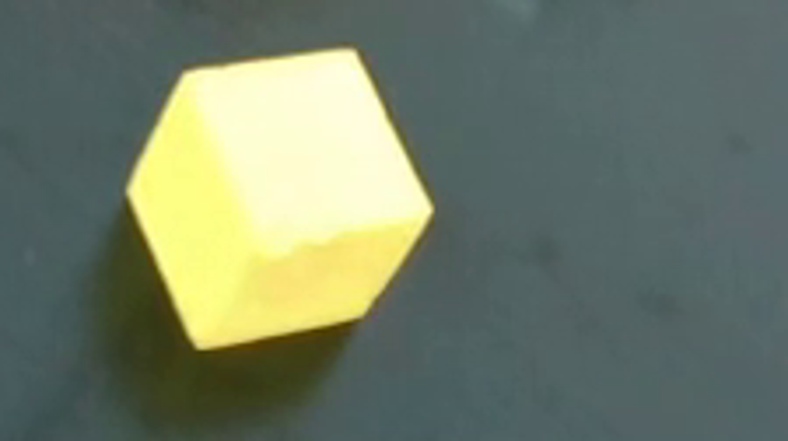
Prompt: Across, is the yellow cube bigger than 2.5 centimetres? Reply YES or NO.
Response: YES

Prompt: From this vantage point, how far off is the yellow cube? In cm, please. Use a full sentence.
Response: The scene depth at the yellow cube is 35.5 centimetres.

